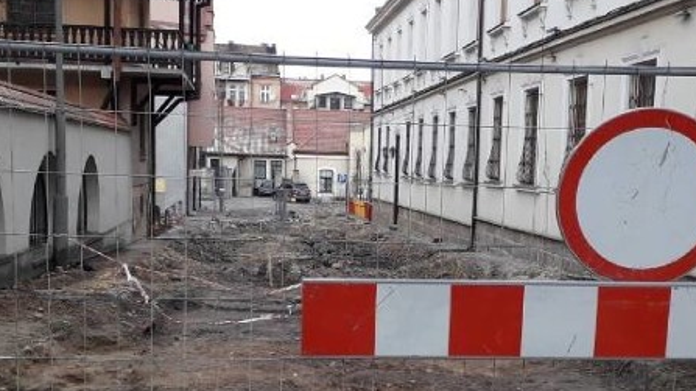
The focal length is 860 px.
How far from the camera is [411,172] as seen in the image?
4.39m

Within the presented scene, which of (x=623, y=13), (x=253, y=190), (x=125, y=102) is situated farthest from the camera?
(x=125, y=102)

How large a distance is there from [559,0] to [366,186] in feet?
43.2

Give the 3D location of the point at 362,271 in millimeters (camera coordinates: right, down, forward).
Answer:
(93, 495, 5516)

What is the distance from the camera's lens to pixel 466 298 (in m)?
3.41

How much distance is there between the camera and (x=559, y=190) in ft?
11.2

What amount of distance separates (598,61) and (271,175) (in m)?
11.8

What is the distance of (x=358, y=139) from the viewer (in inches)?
198

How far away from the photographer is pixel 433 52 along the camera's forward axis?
29255 millimetres

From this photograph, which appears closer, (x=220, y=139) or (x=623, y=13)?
(x=220, y=139)

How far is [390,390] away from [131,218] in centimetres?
301

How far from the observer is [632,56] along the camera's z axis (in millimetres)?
13279

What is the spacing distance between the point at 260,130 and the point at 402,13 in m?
32.4

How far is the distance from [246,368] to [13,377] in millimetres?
2285

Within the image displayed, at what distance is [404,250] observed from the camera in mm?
4806

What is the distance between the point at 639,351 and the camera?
3445 millimetres

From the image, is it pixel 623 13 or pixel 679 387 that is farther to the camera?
pixel 623 13

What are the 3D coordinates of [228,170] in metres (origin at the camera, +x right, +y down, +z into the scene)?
(-0.50, -0.10, 3.62)

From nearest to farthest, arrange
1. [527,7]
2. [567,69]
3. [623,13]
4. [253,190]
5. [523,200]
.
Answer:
[567,69] < [253,190] < [523,200] < [623,13] < [527,7]

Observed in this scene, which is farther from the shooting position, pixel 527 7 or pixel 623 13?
pixel 527 7

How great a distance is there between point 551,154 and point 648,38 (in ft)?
27.4

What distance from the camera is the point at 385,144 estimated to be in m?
5.10

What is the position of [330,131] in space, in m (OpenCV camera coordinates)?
(-0.09, -0.34, 4.69)
